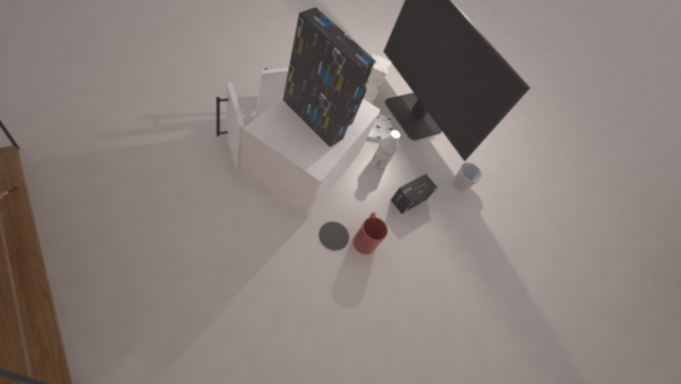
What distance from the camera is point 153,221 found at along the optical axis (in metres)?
1.08

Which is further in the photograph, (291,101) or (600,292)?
(600,292)

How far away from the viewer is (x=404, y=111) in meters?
1.55

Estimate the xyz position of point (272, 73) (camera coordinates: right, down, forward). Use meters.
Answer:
(-0.207, -0.358, 1.181)

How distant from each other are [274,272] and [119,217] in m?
0.44

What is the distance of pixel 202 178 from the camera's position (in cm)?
118.2

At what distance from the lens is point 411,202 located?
1.24 m

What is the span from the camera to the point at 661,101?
7.052 feet

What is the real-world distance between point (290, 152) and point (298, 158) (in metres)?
0.03

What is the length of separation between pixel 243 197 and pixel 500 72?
0.86 meters

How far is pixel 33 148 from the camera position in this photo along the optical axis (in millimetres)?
1096

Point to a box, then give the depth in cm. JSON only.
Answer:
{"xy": [325, 76], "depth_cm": 94.3}

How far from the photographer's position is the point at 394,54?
1546 millimetres

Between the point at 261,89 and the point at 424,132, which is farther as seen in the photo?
the point at 424,132

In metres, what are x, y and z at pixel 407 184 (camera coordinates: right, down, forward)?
(0.220, -0.024, 1.271)

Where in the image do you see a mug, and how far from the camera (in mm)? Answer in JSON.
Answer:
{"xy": [372, 231], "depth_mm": 1209}

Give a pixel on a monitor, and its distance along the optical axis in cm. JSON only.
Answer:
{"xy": [449, 75], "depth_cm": 133.6}

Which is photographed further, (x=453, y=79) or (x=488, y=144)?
(x=488, y=144)

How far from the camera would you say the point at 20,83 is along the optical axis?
3.910 ft

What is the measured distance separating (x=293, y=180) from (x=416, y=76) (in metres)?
0.70
